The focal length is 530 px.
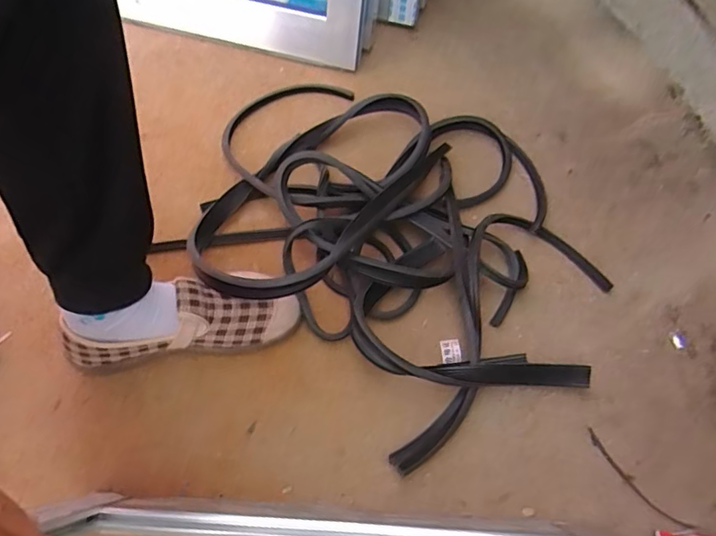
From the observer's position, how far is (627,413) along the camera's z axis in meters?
0.586

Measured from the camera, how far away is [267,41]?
83.9 centimetres

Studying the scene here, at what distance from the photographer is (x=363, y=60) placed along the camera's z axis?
815 mm

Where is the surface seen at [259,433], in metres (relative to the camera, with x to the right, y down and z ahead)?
(-0.106, 0.177, 0.573)

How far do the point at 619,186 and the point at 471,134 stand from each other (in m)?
0.215

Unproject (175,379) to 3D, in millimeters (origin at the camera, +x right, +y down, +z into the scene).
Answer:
(-205, 124, 598)

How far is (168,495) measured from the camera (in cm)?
54.0

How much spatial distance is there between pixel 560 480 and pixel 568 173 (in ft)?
1.359

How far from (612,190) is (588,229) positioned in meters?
0.083

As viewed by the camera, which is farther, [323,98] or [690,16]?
[690,16]

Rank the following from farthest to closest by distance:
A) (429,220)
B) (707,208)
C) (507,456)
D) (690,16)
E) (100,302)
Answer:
1. (690,16)
2. (707,208)
3. (429,220)
4. (507,456)
5. (100,302)

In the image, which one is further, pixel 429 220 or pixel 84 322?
pixel 429 220

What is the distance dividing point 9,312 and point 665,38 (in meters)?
1.068

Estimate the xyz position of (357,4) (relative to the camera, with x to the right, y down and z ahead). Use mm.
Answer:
(0, -385, 781)

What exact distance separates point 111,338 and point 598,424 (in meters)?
0.518

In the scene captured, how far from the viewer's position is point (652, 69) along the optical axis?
868 millimetres

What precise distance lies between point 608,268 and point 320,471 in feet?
1.402

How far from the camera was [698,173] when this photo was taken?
0.756 m

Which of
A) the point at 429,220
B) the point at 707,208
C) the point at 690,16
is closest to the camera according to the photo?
the point at 429,220

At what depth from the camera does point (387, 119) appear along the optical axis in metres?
0.755

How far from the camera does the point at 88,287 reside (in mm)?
478

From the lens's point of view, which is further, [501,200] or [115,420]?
[501,200]

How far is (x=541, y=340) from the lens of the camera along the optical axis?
2.037ft
